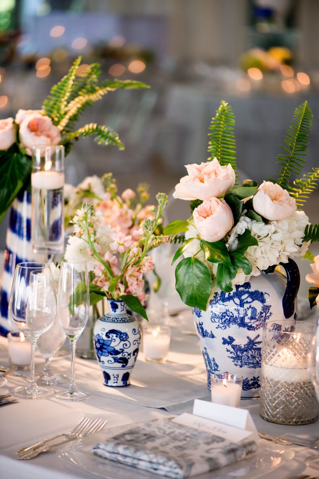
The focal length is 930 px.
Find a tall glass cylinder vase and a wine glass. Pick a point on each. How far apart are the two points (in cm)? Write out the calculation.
Tall glass cylinder vase: at (47, 199), depth ≈ 178.2 cm
Wine glass: at (73, 314), depth ≈ 146.5 cm
Difference across the image ≈ 21.0 cm
Depth difference = 178.2 − 146.5 = 31.7 cm
Total distance = √(difference across the image² + depth difference²) = √(21.0² + 31.7²) = 38.0 cm
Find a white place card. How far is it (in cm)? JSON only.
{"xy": [212, 428], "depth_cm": 127.9}
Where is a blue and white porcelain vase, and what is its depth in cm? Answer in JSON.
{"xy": [245, 324], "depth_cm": 148.6}
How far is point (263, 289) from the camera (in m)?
1.486
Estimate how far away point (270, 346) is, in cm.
140.8
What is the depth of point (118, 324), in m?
1.542
